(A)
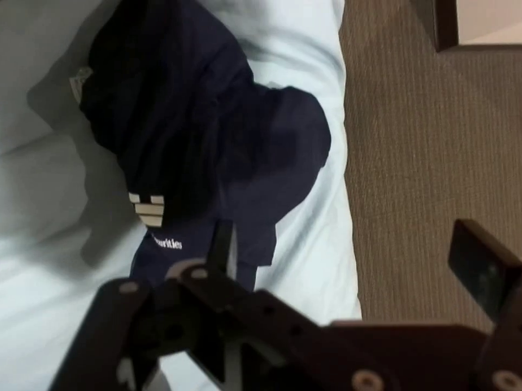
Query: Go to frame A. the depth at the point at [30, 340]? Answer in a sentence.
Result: Looking through the camera, the point at [30, 340] is about 32.2 centimetres away.
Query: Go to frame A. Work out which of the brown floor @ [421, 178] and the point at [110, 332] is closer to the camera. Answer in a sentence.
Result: Of the brown floor @ [421, 178] and the point at [110, 332], the lower depth value goes to the point at [110, 332].
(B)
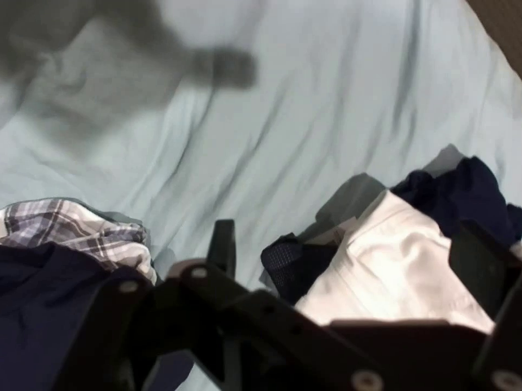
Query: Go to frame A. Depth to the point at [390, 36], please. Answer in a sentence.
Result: Looking through the camera, the point at [390, 36] is about 139.5 centimetres away.
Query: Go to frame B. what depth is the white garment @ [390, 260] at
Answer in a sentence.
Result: The camera sees the white garment @ [390, 260] at a depth of 41.1 centimetres.
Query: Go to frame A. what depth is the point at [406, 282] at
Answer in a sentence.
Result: The point at [406, 282] is at a depth of 144.6 centimetres.
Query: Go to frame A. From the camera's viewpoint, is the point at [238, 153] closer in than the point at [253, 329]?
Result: No.
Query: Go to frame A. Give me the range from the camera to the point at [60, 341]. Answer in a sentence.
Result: The image puts the point at [60, 341] at a depth of 32.9 centimetres.
